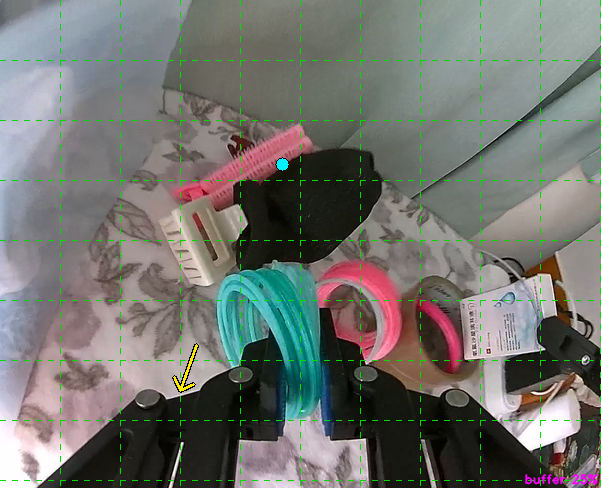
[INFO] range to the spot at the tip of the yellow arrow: 15 cm
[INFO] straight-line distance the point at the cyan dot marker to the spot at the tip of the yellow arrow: 16 cm
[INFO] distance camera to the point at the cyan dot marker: 20 cm
